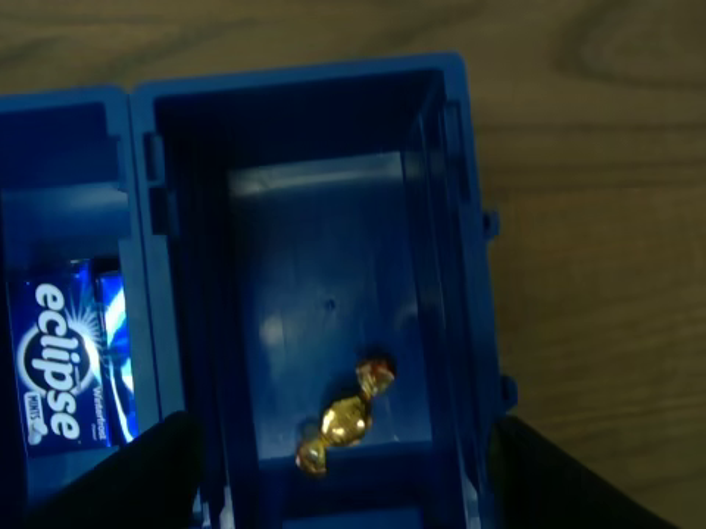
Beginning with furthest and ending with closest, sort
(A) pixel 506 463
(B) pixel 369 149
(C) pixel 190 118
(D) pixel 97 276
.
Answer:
(B) pixel 369 149, (D) pixel 97 276, (C) pixel 190 118, (A) pixel 506 463

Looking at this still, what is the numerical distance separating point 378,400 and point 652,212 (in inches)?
6.30

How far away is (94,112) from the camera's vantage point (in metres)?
0.145

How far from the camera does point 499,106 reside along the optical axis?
231mm

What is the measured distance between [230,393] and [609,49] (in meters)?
0.238

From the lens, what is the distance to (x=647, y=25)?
0.237 m

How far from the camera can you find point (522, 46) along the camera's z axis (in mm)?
233

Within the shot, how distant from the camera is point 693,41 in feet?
0.782

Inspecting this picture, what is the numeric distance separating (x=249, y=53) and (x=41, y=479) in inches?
8.36

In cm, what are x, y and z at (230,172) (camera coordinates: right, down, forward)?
(-5.6, -4.2, 21.8)

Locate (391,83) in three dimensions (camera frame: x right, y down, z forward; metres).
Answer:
(0.012, -0.057, 0.151)

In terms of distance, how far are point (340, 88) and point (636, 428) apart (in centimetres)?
20.7

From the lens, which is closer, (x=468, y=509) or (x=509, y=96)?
(x=468, y=509)

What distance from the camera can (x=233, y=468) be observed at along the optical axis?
0.580 feet

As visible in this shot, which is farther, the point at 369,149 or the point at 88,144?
the point at 369,149

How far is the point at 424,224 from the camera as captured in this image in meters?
0.190

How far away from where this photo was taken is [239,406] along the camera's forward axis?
0.195m
